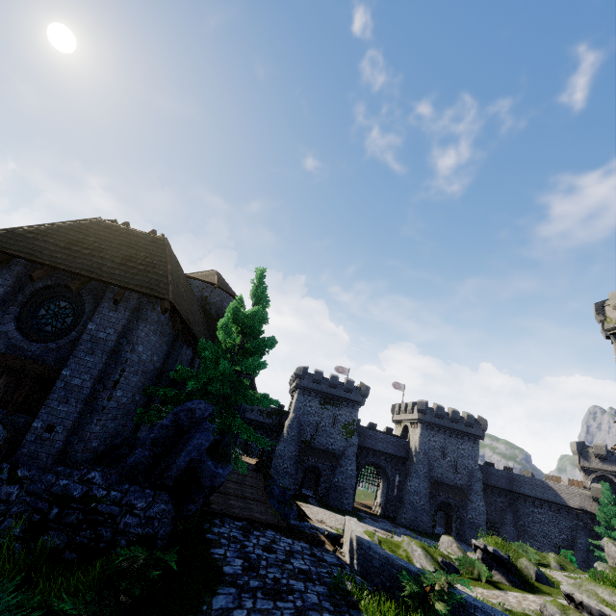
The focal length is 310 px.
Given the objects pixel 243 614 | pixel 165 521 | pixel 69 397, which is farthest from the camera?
pixel 69 397

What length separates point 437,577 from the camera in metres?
6.54

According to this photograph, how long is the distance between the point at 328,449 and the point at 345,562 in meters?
37.9

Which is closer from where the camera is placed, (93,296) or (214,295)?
(93,296)

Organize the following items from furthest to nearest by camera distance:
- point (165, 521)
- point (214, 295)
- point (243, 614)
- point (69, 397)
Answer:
1. point (214, 295)
2. point (69, 397)
3. point (165, 521)
4. point (243, 614)

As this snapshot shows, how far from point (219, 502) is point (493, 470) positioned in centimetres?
5249

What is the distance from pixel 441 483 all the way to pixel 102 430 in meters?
49.1

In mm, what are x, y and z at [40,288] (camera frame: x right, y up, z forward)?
(-8902, 658, 10266)

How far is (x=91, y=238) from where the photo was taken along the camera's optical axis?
11.7 metres

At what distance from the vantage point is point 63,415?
8.80m

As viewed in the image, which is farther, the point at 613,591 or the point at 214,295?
the point at 214,295

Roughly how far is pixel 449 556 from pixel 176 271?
22504mm

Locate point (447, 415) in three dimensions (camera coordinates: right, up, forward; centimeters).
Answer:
(2190, -1690, 4850)

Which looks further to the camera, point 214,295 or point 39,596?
point 214,295

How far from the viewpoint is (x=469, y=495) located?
147 feet

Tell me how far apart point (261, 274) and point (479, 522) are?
5005 cm

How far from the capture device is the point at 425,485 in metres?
44.2

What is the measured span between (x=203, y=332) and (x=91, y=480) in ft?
34.9

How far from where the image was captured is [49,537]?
7293 mm

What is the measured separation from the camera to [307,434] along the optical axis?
147 feet

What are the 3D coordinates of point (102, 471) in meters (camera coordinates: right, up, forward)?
(-5.87, -4.66, 8.80)

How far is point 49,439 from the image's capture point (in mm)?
8547

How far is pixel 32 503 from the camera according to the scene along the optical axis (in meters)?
7.79
